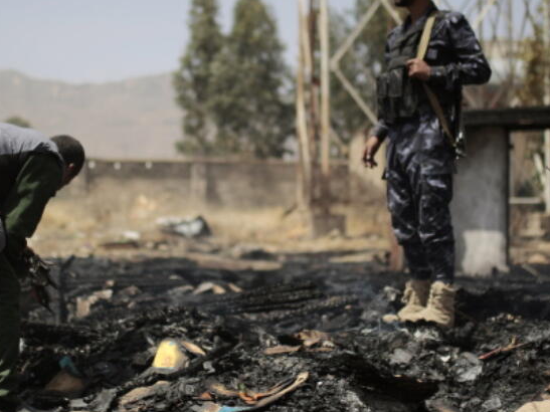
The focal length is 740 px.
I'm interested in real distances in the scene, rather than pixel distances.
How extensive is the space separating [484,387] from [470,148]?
20.9 feet

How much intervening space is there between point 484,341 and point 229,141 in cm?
2856

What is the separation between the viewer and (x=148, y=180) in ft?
68.9

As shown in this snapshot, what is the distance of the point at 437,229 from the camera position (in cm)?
444

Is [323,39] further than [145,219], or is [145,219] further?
[145,219]

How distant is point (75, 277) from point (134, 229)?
1249 centimetres

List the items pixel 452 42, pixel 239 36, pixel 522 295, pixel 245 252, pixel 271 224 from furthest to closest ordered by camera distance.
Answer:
1. pixel 239 36
2. pixel 271 224
3. pixel 245 252
4. pixel 522 295
5. pixel 452 42

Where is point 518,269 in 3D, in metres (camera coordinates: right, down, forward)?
(3.13, 0.81, 9.79)

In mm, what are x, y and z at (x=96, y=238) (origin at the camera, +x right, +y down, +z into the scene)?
(-4248, 769, 17441)

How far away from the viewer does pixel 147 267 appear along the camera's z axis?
10.3m

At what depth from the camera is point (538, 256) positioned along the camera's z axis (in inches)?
502

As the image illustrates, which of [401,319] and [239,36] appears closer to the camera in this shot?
[401,319]

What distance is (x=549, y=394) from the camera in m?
3.25

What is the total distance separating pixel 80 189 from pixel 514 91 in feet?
38.3

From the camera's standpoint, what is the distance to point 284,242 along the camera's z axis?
56.4ft

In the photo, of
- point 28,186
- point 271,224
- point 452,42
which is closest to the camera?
point 28,186

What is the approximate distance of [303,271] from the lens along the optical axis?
34.1 feet

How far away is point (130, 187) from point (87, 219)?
156cm

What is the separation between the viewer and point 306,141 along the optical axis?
17.1m

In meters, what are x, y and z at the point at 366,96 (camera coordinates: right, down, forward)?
(4.16, -5.01, 34.03)

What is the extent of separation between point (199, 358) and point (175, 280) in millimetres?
3992

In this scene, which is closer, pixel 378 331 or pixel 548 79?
pixel 378 331

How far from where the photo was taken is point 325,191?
16700 mm
